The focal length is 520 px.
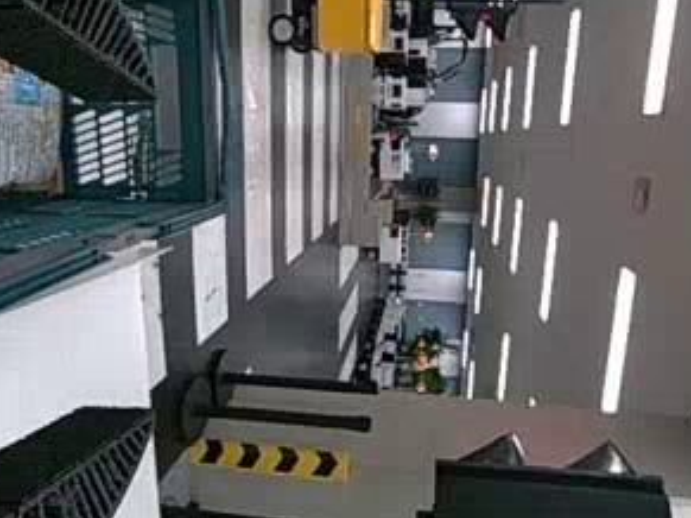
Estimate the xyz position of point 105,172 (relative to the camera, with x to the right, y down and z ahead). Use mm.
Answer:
(-220, -80, 472)

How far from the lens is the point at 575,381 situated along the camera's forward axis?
502.8 cm

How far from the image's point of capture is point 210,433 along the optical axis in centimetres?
263.9

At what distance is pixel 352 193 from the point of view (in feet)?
22.702

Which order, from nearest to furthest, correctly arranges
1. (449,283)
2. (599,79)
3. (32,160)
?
(32,160) < (599,79) < (449,283)

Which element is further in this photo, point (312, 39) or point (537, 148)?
point (537, 148)

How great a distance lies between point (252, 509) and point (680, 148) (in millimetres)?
3320

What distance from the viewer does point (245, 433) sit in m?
2.649

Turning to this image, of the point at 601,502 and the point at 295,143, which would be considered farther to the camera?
the point at 295,143

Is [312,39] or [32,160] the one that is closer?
[32,160]

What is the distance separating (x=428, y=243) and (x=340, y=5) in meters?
9.115

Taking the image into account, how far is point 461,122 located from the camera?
11.583m

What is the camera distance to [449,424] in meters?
2.798

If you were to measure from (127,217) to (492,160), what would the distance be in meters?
11.287

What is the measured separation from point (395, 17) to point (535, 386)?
237.68 inches

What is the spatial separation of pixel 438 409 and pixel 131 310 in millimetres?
2596

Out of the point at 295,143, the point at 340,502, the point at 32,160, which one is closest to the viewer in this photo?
the point at 32,160

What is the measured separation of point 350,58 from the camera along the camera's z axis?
652.5 centimetres

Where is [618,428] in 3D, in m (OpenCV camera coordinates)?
(1.481, 0.921, 2.764)

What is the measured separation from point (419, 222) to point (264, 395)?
9.338 meters

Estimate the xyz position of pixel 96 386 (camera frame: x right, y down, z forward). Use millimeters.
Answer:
(-265, 135, 549)

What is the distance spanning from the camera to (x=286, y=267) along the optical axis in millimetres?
4144

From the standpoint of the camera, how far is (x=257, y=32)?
10.347ft
